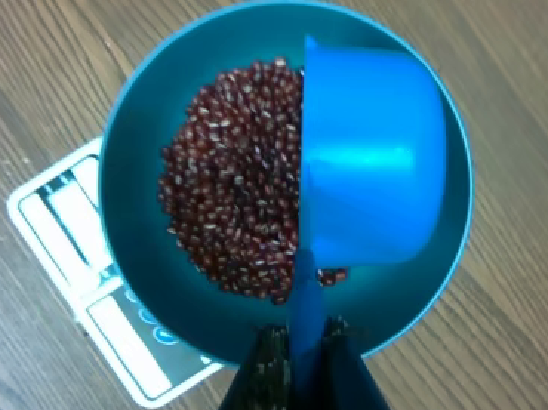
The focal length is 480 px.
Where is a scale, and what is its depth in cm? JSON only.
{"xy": [159, 367], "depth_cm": 28.2}
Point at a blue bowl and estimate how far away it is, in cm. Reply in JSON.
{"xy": [256, 30], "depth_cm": 23.4}
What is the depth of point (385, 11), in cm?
33.2
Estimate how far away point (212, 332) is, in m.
0.22
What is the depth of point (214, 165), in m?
0.25
